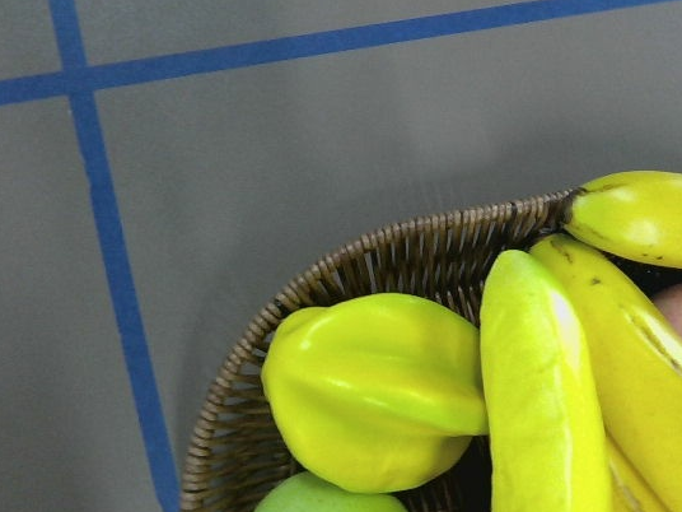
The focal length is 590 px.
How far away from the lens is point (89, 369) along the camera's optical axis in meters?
0.252

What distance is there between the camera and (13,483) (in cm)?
24.7

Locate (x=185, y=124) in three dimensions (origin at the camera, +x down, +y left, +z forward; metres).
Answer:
(-0.058, 0.068, 0.258)

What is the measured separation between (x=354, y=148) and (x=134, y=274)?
11.3 centimetres

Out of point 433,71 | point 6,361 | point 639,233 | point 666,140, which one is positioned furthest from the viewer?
point 666,140

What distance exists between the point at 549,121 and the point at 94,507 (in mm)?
274

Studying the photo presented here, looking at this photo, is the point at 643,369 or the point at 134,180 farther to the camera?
the point at 134,180

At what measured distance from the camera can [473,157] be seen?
283 millimetres

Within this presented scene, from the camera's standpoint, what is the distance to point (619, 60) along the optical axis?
29.7 centimetres

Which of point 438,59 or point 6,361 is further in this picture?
point 438,59

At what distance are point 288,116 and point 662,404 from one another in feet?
0.620

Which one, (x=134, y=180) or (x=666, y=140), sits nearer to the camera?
(x=134, y=180)

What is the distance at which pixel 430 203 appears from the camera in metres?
0.279

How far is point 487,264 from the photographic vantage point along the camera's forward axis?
0.863 feet

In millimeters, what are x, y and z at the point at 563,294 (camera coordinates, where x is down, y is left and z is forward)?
(14, -78, 204)

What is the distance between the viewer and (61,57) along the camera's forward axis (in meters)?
0.249

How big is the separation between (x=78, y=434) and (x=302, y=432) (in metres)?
0.113

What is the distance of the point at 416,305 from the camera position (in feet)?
0.719

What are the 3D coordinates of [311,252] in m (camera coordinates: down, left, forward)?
(-0.001, 0.014, 0.269)

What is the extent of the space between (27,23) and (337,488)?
22.6cm

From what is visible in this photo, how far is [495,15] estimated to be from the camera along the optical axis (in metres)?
0.285

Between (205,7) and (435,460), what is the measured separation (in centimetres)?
21.3

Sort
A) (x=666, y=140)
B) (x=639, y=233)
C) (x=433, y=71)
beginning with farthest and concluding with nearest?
(x=666, y=140)
(x=433, y=71)
(x=639, y=233)
